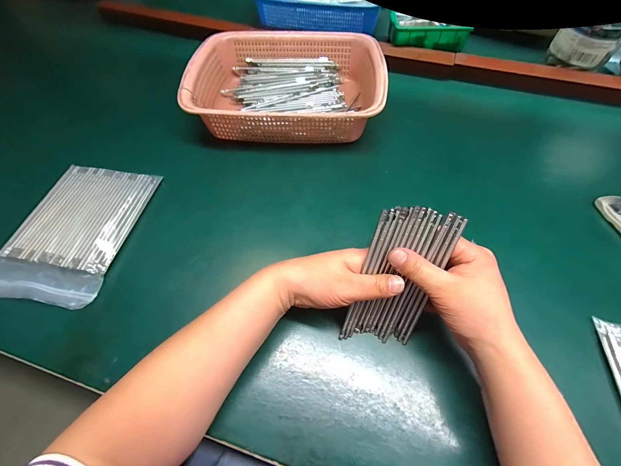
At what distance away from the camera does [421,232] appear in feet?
0.778

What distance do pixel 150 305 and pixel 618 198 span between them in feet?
1.960

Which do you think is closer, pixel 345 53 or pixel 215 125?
pixel 215 125

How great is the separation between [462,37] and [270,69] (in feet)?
1.242

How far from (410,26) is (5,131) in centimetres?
109.6

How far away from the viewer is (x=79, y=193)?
367mm

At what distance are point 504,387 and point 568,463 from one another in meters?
0.050

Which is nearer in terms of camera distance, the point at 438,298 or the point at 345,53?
the point at 438,298

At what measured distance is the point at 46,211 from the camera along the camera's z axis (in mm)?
352

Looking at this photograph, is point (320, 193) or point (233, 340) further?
point (320, 193)

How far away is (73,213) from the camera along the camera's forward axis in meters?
0.351

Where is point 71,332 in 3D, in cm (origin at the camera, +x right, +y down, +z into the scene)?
(-25.5, 10.6, 30.2)

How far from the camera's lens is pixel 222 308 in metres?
0.248

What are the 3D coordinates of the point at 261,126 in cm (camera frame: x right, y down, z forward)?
(-7.0, -15.3, 40.5)

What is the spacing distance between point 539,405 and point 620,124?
591 millimetres

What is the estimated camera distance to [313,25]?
2.032ft

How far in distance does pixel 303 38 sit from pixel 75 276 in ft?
1.600

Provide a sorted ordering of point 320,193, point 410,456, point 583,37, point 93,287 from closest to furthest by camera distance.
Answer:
point 410,456 < point 93,287 < point 320,193 < point 583,37

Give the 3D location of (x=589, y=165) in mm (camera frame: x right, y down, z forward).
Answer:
(538, -130, 543)

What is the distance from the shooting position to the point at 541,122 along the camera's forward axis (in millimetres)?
551

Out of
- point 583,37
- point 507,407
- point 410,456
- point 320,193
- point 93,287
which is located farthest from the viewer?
point 583,37

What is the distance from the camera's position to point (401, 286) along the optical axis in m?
0.239

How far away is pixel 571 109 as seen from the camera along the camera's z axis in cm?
52.1
